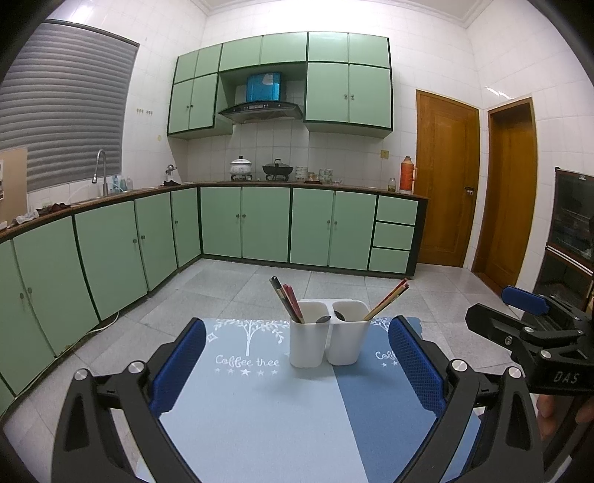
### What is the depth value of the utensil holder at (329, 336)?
40cm.

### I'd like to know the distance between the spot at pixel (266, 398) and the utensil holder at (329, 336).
16cm.

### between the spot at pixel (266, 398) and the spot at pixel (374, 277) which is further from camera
The spot at pixel (374, 277).

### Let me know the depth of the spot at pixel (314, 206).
192cm.

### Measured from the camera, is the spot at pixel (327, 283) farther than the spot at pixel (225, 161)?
Nope.

